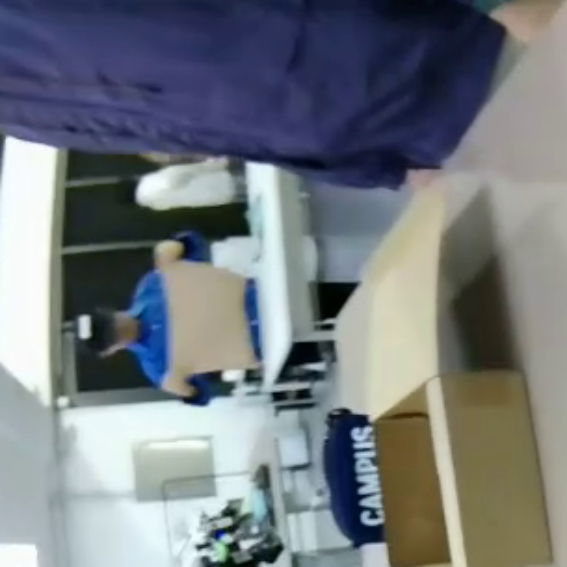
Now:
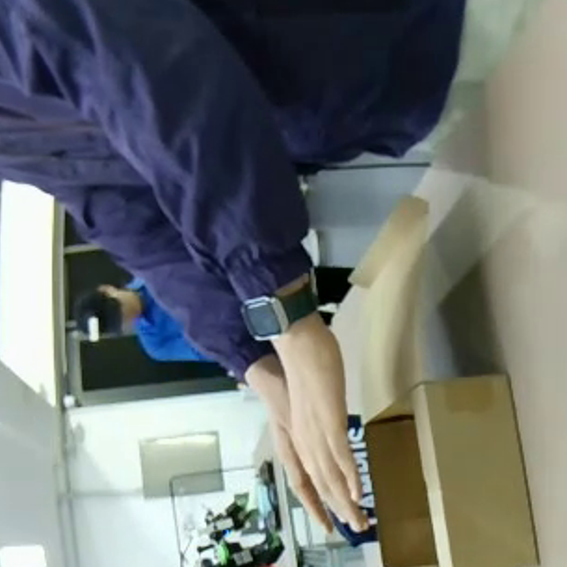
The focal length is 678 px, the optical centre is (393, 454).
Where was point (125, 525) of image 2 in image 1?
[117, 527]
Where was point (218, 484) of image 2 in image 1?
[210, 489]
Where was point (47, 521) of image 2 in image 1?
[38, 521]
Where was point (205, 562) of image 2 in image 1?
[204, 559]
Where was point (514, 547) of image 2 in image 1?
[526, 543]
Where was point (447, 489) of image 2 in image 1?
[461, 483]
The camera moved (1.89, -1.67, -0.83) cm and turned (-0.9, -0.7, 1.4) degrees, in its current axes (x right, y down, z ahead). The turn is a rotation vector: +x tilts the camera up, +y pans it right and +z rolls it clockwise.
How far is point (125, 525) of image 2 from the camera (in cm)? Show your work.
Same point in image 1: (117, 527)
Lens distortion: too large to triangulate
Estimated depth ≈ 608.5 cm
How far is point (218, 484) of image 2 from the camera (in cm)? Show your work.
Same point in image 1: (210, 489)
Lens distortion: small
Without the rotation = (210, 489) rotated by (0.9, 0.7, -1.4) degrees = (220, 483)
Parallax in x = 220 − 218 = 2 px, too small to triangulate
Estimated depth ≈ 634.5 cm
